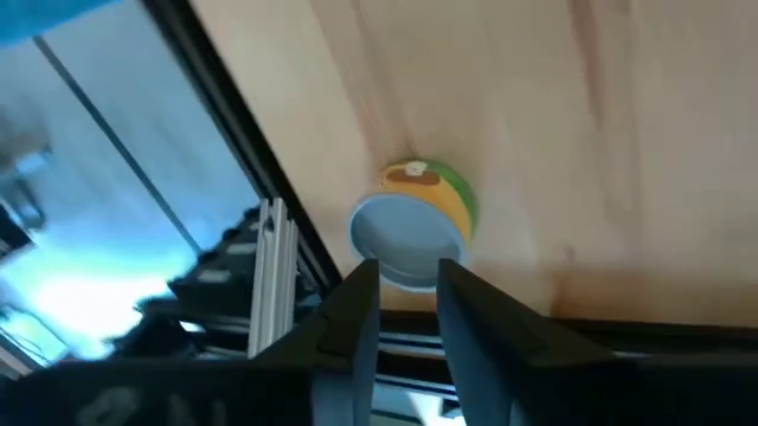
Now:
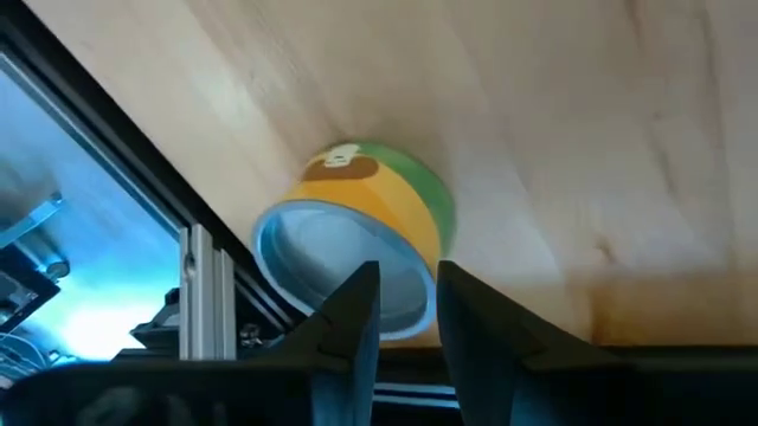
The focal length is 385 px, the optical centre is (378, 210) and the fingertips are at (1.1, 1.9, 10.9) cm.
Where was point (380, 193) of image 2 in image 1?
[441, 196]
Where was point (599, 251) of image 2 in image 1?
[565, 251]
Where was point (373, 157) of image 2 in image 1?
[437, 173]
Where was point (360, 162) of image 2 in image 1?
[429, 175]
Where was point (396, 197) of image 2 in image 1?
[450, 200]
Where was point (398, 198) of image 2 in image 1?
[451, 201]
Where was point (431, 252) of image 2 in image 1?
[466, 236]
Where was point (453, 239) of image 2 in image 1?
[476, 230]
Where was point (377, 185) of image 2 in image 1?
[439, 191]
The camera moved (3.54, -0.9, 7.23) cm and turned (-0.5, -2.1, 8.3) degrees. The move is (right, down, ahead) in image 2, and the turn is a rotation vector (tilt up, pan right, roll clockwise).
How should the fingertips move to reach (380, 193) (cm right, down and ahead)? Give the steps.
In image 1: (441, 196)
Lens distortion: small
Corrected for the turn = (441, 196) rotated by (0.5, 2.1, -8.3) degrees = (453, 183)
Parallax in x = 453 − 380 = 73 px
Pixels from centre = 453 − 378 = 75 px
Depth = (focal length × move right − pixels from centre × move ahead) ÷ parallax = (385 × 3.54 − 75 × 7.23) ÷ 73 = (1362.9 − 542.25) ÷ 73 = 820.65 ÷ 73 = 11.2 cm
Right of the camera = (x − centre x) × depth ÷ focal length = (380 − 378) × 11.2 ÷ 385 = 0.1 cm
Down from the camera = (y − centre y) × depth ÷ focal length = (193 − 210) × 11.2 ÷ 385 = -0.5 cm
Offset = (right, down, depth) − fingertips = (0.1, -0.5, 11.2) − (1.1, 1.9, 10.9) = (-1.0, -2.4, 0.3) cm
Would closing now pinch that exact spot? no
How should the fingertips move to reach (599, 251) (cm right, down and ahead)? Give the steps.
In image 1: (565, 251)
Lens distortion: small
Corrected for the turn = (565, 251) rotated by (0.5, 2.1, -8.3) degrees = (586, 219)
Parallax in y = 219 − 251 = -32 px
Pixels from centre = 219 − 210 = 9 px
Depth = (focal length × move down − pixels from centre × move ahead) ÷ parallax = (385 × (-0.9) − 9 × 7.23) ÷ (-32) = (-346.5 − 65.07) ÷ (-32) = -411.57 ÷ (-32) = 12.9 cm
Right of the camera ≈ 7.6 cm
Down from the camera ≈ 1.4 cm
Offset = (right, down, depth) − fingertips = (7.6, 1.4, 12.9) − (1.1, 1.9, 10.9) = (6.5, -0.5, 2.0) cm
Would closing now pinch that exact spot? no
